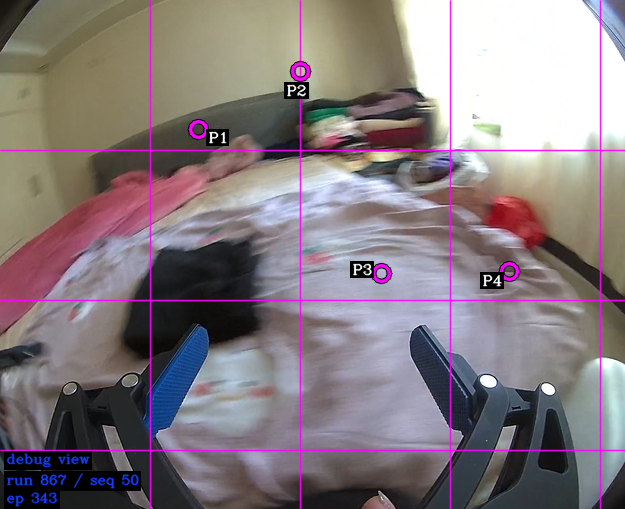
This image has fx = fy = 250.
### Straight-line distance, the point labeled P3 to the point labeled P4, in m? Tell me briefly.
Somewhere around 0.20m.

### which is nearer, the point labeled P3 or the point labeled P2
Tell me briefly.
The point labeled P3.

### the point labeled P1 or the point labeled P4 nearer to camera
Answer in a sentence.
Pretty sure it's the point labeled P4.

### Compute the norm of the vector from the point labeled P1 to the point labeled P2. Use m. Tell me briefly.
Estimated: 1.14m.

